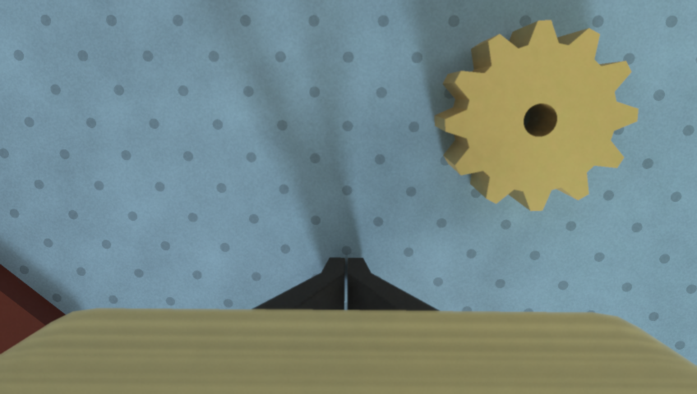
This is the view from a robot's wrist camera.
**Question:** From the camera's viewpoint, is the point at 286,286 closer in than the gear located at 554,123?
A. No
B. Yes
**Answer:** A

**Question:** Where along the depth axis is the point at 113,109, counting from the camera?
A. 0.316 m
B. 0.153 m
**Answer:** B

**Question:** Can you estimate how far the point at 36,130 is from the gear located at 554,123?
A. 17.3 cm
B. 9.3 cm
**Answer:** A

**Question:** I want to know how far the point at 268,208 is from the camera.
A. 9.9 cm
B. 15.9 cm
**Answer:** B

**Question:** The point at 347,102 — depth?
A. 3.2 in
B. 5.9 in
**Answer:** B

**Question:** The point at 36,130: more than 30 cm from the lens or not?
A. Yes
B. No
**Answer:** B

